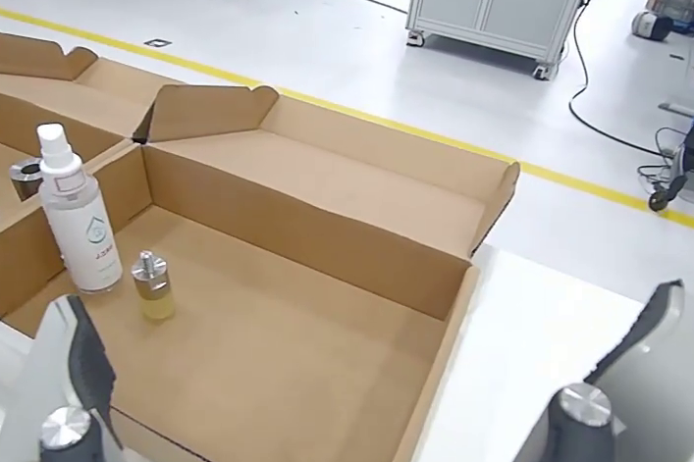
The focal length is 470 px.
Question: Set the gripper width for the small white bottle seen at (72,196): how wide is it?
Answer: around 4.1cm

